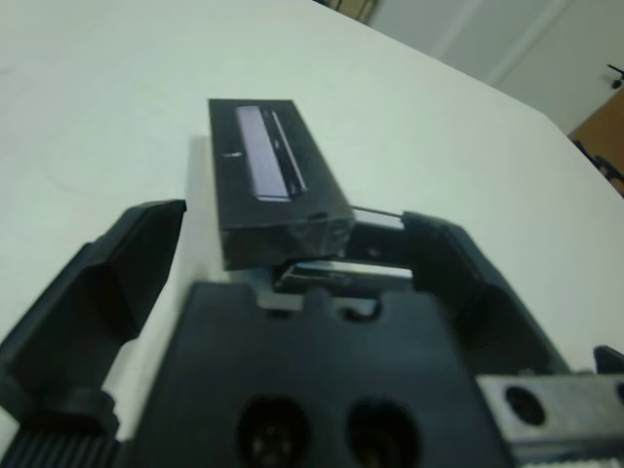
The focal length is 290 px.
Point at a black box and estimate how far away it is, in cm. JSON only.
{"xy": [285, 210], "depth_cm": 11.5}
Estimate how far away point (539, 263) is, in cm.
25.7
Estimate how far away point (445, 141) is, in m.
0.342
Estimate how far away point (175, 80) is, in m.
0.210
